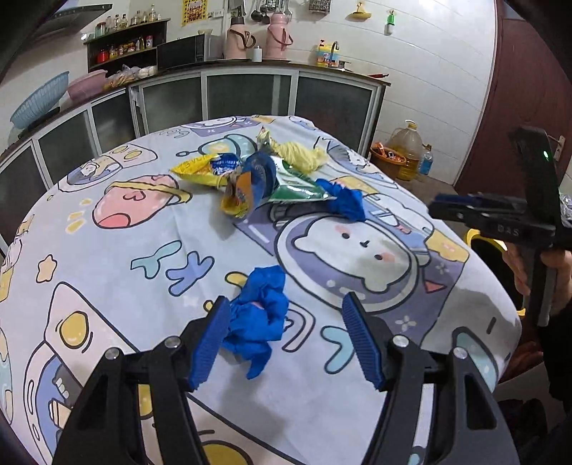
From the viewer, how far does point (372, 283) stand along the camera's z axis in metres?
0.224

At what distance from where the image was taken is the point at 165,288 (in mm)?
192

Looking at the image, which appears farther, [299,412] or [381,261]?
[381,261]

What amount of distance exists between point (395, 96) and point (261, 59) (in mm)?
1102

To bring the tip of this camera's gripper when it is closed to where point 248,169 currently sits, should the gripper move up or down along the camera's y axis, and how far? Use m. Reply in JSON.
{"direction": "up", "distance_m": 0.117}

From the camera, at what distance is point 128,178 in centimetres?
32.6

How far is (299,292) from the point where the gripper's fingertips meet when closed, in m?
0.081

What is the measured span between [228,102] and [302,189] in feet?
4.150

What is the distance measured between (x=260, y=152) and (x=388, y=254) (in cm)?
19.8

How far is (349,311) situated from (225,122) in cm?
62.0

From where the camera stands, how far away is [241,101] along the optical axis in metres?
1.138

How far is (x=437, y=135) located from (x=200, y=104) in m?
1.987

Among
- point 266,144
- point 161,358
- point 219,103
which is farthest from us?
point 219,103

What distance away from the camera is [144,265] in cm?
20.7

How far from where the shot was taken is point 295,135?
0.508 m

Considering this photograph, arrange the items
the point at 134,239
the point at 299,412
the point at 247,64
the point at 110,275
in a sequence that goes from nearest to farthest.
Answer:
1. the point at 299,412
2. the point at 110,275
3. the point at 134,239
4. the point at 247,64

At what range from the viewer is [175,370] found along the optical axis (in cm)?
6.0

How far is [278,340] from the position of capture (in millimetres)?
158

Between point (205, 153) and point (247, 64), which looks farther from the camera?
point (247, 64)

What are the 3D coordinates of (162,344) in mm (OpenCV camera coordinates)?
(-48, 39, 68)

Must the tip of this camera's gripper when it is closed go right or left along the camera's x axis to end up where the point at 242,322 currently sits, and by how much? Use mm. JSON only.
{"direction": "left", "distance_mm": 32}

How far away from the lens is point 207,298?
19.1cm

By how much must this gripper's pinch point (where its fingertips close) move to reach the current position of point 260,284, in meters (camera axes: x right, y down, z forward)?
(-0.021, -0.001, 0.049)

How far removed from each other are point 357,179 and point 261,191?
0.706 feet

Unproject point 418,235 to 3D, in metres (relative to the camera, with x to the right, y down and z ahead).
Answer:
(0.197, -0.012, 0.287)

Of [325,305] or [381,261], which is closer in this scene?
[325,305]

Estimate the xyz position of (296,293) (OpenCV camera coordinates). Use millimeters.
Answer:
(10, 48, 208)
